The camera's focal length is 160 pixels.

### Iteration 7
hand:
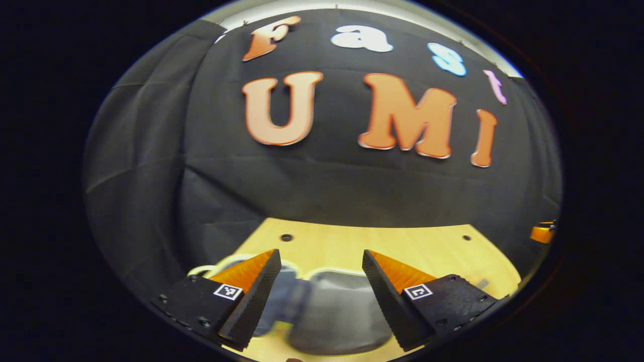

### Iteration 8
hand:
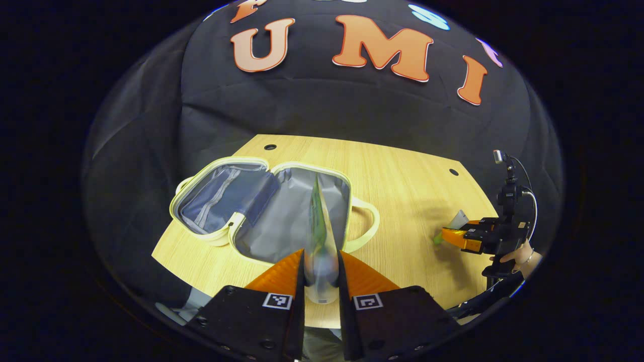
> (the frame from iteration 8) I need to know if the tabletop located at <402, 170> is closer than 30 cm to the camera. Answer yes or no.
No
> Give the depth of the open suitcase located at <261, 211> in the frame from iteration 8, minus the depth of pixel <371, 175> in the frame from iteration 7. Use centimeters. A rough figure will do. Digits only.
-22
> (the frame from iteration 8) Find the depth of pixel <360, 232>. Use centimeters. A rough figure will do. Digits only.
36
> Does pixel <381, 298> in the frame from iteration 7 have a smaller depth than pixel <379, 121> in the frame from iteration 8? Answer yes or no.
Yes
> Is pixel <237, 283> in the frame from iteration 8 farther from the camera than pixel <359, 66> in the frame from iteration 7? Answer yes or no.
No
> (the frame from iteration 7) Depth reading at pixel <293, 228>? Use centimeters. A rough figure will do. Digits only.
69
